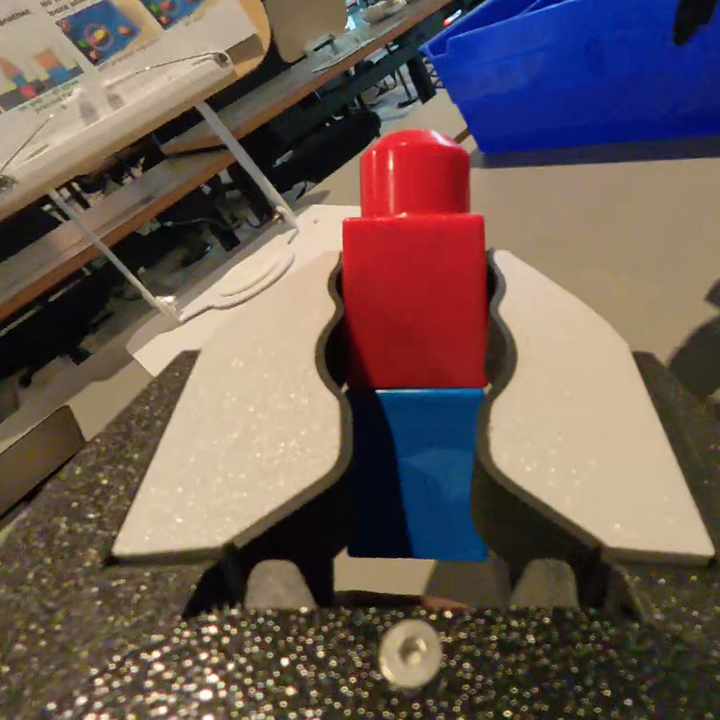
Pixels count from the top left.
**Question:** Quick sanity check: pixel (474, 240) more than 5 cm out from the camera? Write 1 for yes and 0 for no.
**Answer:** 1

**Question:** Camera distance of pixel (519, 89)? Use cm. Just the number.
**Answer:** 35.5

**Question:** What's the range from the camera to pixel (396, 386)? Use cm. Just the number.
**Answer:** 11.3

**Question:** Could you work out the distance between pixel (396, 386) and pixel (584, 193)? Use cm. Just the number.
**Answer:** 27.0

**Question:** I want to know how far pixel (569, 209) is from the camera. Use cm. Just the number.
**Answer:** 30.8

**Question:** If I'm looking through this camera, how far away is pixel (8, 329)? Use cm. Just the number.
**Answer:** 177.7

